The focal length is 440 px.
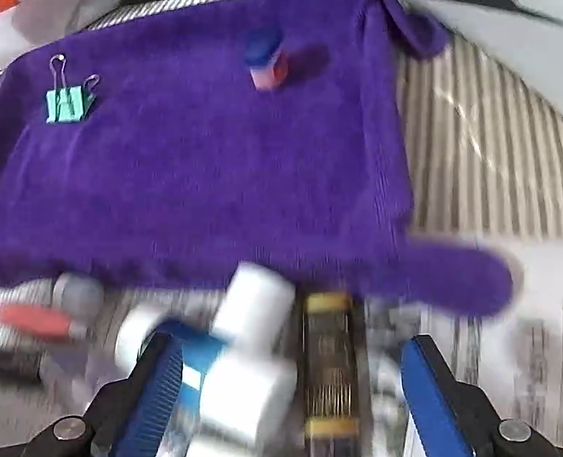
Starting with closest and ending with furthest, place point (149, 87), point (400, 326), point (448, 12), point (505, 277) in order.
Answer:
point (505, 277) → point (400, 326) → point (448, 12) → point (149, 87)

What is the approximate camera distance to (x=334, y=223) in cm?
21.8

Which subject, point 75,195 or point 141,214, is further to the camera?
point 75,195

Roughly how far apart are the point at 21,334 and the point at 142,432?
205 millimetres

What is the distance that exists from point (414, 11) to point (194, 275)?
9.28 inches

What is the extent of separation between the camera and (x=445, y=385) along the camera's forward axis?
0.287 feet

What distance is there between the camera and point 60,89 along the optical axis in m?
0.312

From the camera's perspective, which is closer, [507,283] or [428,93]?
[507,283]

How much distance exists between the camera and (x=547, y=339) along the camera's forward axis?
163 millimetres

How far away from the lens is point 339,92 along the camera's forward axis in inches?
10.36

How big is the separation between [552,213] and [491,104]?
0.270ft

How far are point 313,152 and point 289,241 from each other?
80 millimetres

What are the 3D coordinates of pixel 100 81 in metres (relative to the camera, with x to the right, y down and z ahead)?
(-0.153, -0.124, 0.336)

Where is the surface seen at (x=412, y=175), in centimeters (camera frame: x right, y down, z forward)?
(7.0, -2.9, 23.0)

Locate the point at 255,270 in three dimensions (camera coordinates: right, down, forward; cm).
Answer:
(-1.1, 1.8, 18.7)

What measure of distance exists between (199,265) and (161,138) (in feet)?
0.393

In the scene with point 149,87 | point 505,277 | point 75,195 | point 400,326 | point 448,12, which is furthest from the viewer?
point 149,87

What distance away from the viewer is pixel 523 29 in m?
0.201

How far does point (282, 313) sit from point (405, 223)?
0.064m

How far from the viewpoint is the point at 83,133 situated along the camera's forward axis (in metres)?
0.306

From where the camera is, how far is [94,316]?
229 mm

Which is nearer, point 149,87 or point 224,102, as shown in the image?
point 224,102

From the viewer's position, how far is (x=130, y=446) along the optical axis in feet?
0.247
